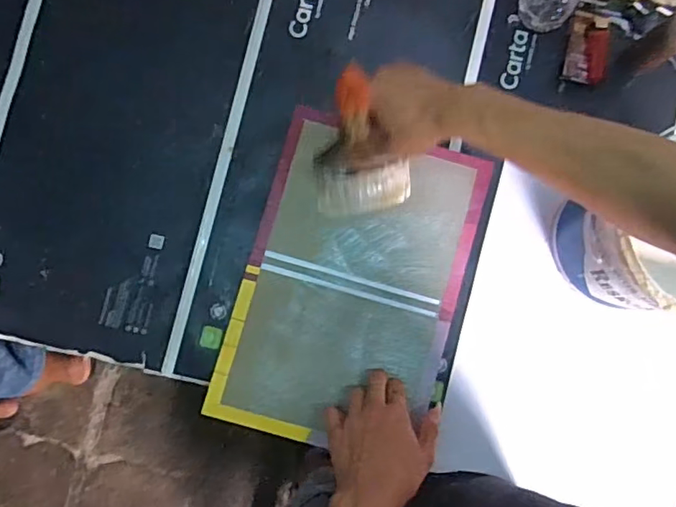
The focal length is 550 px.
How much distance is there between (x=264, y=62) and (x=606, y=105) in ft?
1.518

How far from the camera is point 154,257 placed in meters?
0.696

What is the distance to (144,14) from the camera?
732 millimetres

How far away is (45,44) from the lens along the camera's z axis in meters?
0.727

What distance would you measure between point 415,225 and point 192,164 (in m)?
0.303

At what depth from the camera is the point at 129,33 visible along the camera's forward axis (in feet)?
2.392

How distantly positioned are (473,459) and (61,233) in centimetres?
58.3

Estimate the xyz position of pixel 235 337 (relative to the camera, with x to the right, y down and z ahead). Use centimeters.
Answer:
(-11.2, 9.2, 61.0)

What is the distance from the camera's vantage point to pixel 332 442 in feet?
1.691

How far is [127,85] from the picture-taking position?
72.4 cm

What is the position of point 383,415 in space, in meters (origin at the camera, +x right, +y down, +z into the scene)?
(0.044, 0.156, 0.523)

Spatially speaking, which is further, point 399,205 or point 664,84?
point 664,84

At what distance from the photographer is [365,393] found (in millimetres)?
558

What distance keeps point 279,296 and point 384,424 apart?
0.187m

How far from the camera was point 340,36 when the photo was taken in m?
0.721

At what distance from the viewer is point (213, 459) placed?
1491 mm

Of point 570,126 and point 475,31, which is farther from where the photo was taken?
point 475,31

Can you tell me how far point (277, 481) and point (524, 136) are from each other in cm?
126.6

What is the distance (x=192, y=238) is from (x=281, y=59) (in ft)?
0.856

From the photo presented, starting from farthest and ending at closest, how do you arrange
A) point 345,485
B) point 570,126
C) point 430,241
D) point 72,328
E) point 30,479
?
point 30,479 → point 72,328 → point 430,241 → point 345,485 → point 570,126

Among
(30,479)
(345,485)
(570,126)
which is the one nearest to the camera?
(570,126)

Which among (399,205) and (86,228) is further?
(86,228)

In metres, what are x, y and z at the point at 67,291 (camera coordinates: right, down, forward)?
(-0.335, 0.047, 0.694)
